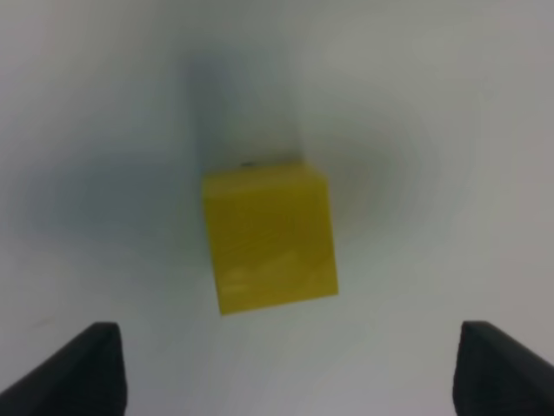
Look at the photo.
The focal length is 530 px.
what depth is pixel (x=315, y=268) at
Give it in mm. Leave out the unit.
176
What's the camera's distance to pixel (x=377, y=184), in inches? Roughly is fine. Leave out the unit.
8
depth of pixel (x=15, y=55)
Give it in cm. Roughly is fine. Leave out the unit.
18
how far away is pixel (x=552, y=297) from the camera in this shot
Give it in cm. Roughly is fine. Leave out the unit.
23
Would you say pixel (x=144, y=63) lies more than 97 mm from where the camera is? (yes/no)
yes
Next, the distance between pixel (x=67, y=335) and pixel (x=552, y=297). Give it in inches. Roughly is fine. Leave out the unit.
8
